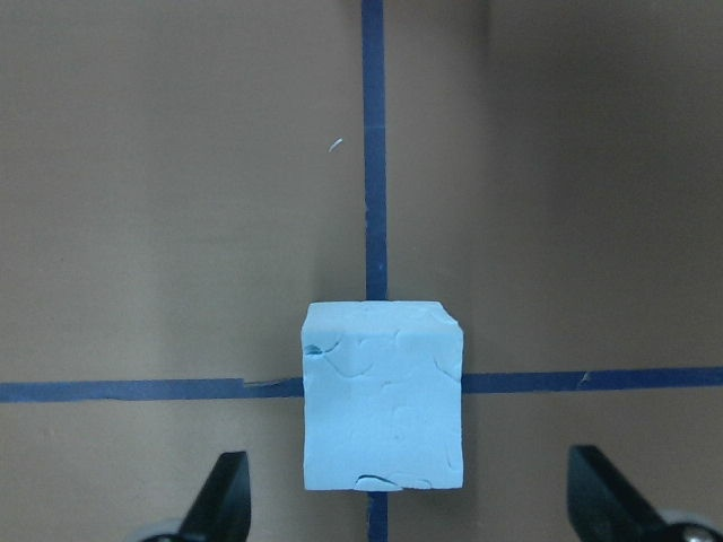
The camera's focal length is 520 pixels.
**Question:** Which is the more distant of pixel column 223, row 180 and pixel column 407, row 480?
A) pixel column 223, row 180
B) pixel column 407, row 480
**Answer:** A

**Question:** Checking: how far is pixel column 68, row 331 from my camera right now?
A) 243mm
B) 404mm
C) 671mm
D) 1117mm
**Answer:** A

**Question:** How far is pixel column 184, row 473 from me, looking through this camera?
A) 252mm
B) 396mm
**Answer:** A

